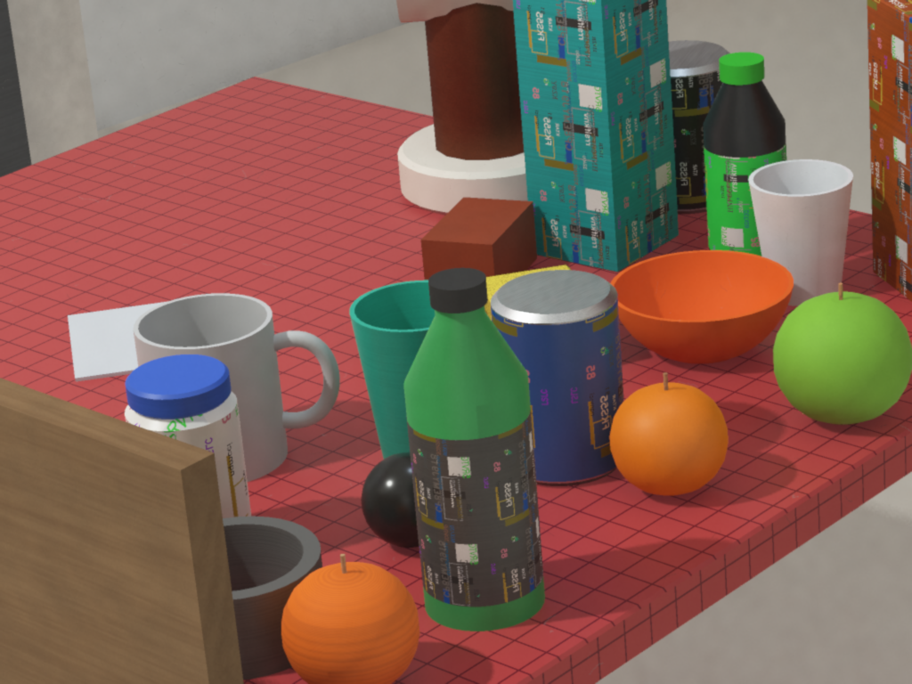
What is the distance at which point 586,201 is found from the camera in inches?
76.11

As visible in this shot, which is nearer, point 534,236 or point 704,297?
point 704,297

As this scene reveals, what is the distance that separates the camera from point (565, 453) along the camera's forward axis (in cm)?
163.4

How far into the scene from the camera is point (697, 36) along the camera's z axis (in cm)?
455.3

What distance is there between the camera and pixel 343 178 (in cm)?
215.6

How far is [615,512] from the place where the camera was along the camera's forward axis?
161.1 cm

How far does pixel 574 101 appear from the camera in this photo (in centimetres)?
190.7

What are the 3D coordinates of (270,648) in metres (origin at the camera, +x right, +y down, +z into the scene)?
(-0.097, 0.160, 1.468)

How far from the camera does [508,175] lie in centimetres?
204.2

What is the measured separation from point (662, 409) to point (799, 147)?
2.494m

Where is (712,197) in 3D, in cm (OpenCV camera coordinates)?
(17.4, -9.8, 190.1)

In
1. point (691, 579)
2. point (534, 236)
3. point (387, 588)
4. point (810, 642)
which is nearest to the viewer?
point (387, 588)

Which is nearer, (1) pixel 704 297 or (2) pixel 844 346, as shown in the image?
(2) pixel 844 346

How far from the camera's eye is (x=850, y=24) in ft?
14.909

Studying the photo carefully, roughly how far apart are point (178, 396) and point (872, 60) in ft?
1.838

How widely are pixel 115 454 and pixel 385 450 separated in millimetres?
452

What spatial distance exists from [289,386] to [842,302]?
368 mm
